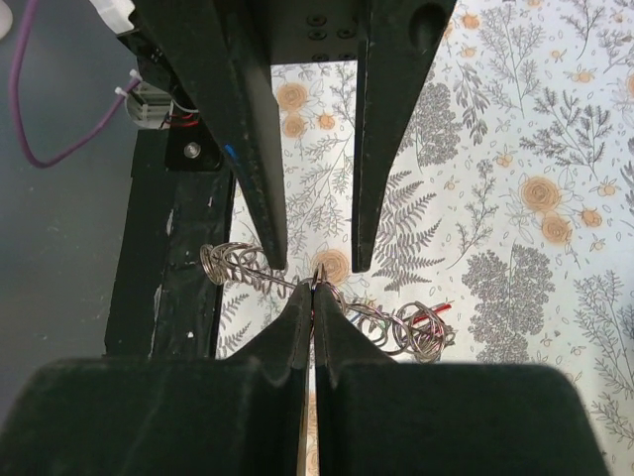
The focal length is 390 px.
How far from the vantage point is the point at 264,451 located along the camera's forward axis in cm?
4.5

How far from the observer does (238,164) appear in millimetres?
110

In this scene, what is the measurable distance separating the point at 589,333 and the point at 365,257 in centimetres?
35.9

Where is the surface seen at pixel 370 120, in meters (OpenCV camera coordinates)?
(0.014, -0.031, 0.100)

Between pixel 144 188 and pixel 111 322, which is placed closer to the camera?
pixel 111 322

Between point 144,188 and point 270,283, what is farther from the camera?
point 144,188

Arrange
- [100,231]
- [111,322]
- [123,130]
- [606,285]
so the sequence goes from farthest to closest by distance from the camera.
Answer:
[123,130]
[100,231]
[111,322]
[606,285]

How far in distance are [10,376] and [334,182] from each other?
0.414 metres

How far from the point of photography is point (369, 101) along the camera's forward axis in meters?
0.097

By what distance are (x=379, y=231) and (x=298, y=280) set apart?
0.334 ft

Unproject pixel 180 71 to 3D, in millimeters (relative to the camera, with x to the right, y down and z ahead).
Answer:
(-33, -41, 93)

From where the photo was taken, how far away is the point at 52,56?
1.733 ft

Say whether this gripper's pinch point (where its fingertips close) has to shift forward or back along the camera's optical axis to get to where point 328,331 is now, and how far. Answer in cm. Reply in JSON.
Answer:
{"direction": "back", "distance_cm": 5.4}

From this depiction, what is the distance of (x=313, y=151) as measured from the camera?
452mm

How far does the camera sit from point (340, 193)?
436 mm

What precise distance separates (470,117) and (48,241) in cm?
51.5

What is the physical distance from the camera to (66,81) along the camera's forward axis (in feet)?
1.688

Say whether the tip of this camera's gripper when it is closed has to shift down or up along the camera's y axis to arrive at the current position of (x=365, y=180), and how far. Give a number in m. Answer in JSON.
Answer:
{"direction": "up", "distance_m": 0.037}

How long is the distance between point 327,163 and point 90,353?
1.096 feet

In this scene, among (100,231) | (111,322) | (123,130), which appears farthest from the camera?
(123,130)

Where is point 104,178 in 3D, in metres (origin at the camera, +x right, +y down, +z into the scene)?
(-0.259, -0.077, 0.471)

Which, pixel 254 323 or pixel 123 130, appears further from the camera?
pixel 123 130

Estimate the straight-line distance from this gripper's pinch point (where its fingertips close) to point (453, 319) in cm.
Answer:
28.4

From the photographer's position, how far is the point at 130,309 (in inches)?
16.72

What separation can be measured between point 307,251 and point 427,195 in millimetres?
144

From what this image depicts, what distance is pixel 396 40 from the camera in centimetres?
8.7

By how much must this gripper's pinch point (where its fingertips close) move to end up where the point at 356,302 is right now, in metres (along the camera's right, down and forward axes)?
(0.041, 0.043, 0.254)
